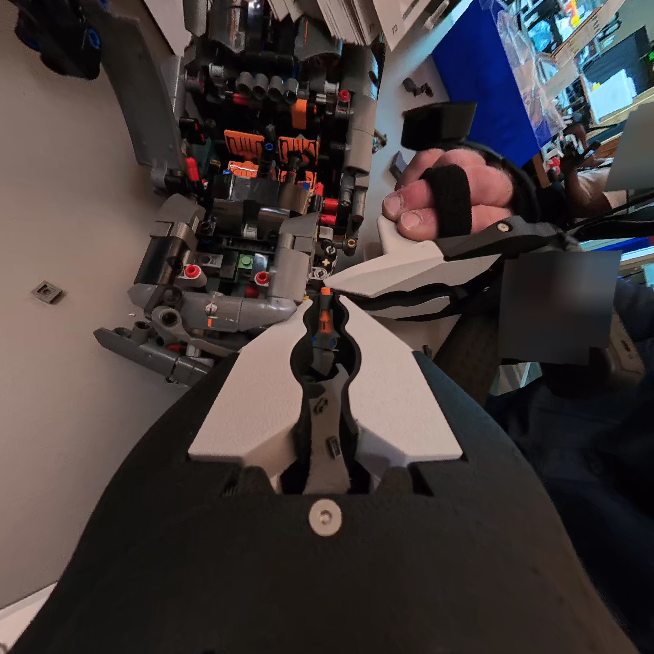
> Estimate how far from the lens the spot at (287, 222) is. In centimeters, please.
approx. 12.3 centimeters
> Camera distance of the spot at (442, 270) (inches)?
approx. 6.1 inches
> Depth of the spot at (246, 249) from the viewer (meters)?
approx. 0.137 meters
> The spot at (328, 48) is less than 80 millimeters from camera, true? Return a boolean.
false
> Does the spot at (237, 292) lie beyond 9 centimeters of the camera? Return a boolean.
true
